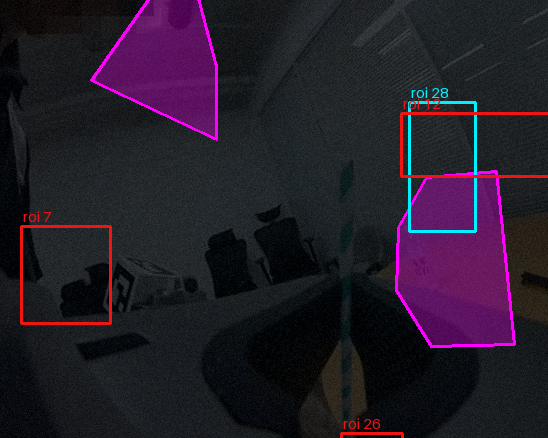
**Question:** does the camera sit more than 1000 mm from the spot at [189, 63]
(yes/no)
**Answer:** yes

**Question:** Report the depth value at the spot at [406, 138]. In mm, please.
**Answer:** 1082 mm

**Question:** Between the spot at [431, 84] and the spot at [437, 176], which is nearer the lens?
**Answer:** the spot at [431, 84]

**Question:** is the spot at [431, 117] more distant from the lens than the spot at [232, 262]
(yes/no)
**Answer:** no

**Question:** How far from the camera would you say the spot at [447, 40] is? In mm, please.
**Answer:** 610 mm

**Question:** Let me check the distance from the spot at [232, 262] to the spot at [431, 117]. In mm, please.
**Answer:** 2342 mm

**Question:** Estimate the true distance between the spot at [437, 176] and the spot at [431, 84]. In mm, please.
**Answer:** 535 mm

